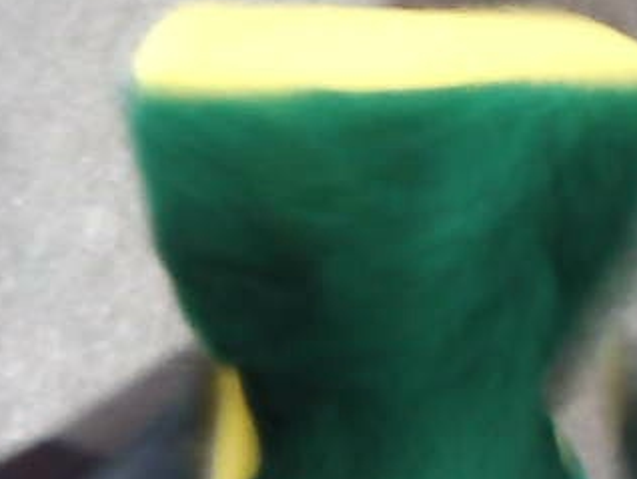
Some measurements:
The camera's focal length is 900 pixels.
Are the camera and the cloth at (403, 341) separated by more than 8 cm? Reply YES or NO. YES
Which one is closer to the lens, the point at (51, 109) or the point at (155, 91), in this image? the point at (155, 91)
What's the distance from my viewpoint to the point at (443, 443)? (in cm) 13 cm
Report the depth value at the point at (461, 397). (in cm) 13 cm
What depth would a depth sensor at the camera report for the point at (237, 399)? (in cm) 14 cm
